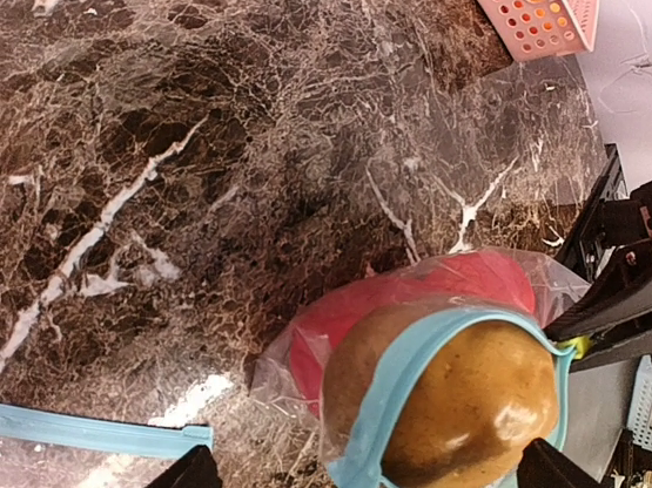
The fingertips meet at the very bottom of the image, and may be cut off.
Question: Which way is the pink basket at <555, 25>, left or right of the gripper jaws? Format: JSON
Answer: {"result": "right"}

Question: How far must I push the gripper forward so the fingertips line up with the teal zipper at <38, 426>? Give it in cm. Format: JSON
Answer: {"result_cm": 1.4}

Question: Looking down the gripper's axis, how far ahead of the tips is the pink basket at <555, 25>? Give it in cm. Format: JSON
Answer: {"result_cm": 28.8}

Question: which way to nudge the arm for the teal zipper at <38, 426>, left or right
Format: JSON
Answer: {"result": "left"}

